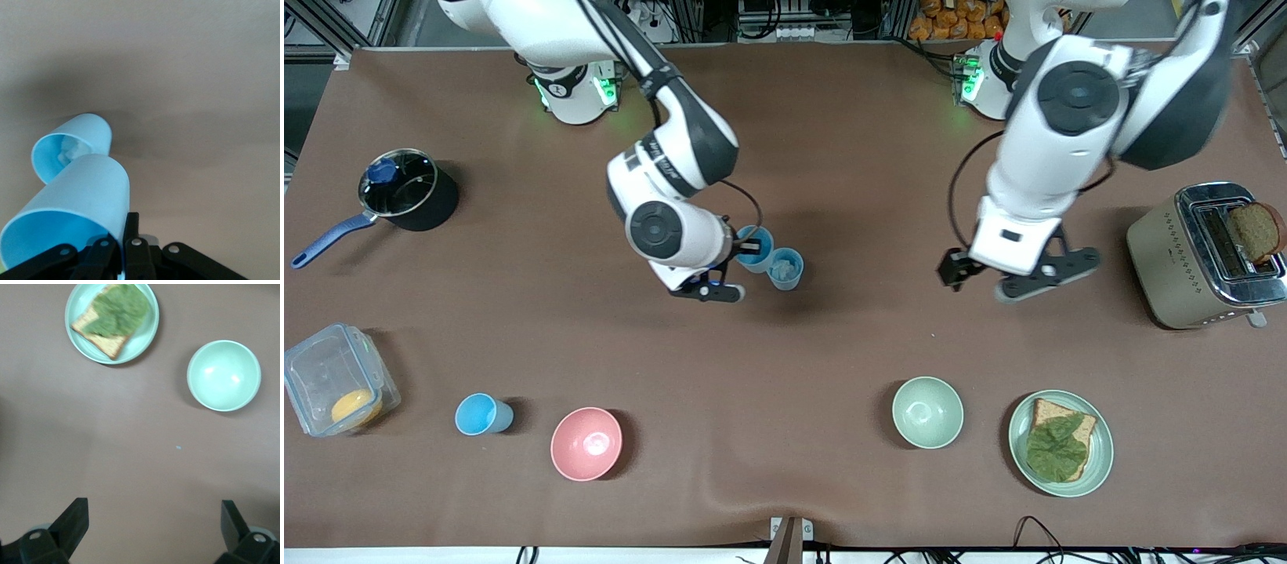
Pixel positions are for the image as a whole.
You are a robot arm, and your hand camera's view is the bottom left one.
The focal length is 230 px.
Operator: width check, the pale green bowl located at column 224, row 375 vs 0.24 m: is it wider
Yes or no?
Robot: No
